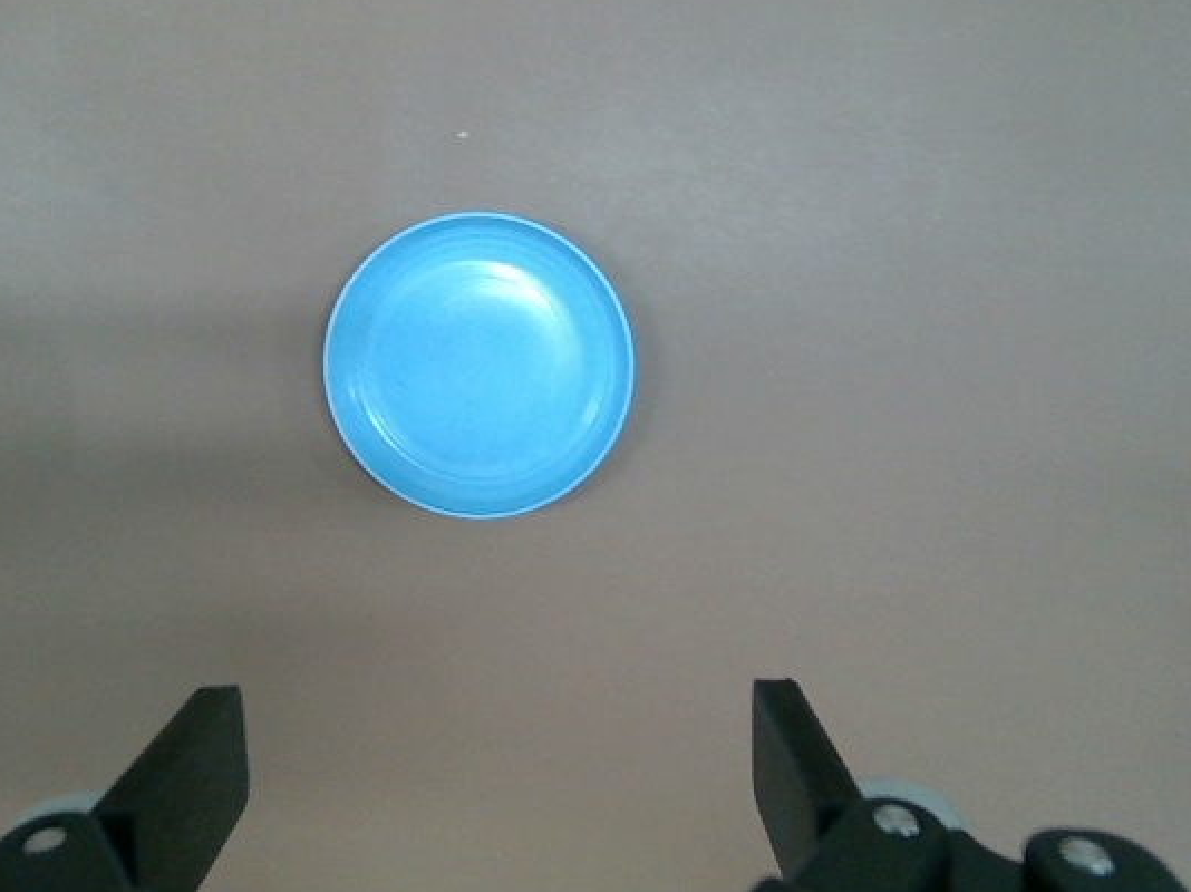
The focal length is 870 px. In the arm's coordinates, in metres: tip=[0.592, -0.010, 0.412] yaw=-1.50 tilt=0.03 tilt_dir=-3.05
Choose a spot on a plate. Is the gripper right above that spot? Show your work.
Plate: pixel (478, 351)
Where the gripper would land: (533, 383)
Gap right in the picture ≈ -0.035 m
Gap up in the picture ≈ 0.021 m
Picture right, in the arm's axes = (cos(yaw), sin(yaw)) = (cos(-1.50), sin(-1.50)) = (0.071, -0.997)
Picture up, in the arm's axes = (-sin(yaw), cos(yaw)) = (0.997, 0.071)
Move = gap right × picture right + gap up × picture up = -0.035 × (0.071, -0.997) + 0.021 × (0.997, 0.071) = (0.018, 0.036) m
New position = tip + move = (0.592, -0.010) + (0.018, 0.036) = (0.610, 0.026) m
Distance to move = √(0.018² + 0.036²) = 0.040 m
Lined up (within 0.02 m)? 0.040 ≥ 0.02, so no
